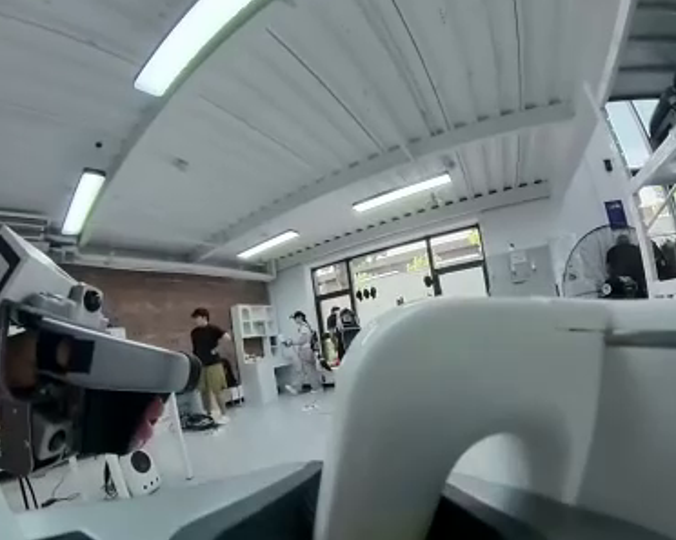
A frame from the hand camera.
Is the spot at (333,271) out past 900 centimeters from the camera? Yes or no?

No.

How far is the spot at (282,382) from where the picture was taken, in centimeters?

507.2 centimeters.

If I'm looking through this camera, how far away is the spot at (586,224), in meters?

3.086 meters.

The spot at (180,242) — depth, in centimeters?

431.1 centimeters.

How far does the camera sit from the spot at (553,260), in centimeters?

312.3 centimeters.

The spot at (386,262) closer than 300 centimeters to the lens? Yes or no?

No.

